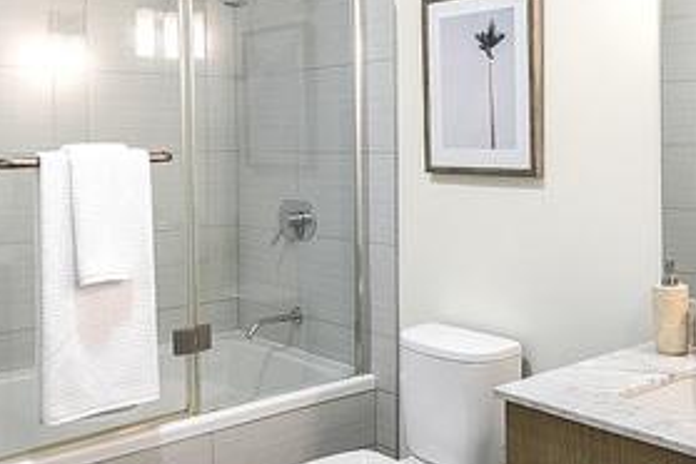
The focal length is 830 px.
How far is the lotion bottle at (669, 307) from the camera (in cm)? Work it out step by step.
Opposite edges: (672, 259), (671, 355)
Real size ~ 21.8 cm
Size in pixels = sqrt((672 - 671)**2 + (355 - 259)**2) = 96 px
Distance from the camera = focal length * real size / size in pixels = 830 * 21.8 / 96 = 188.5 cm
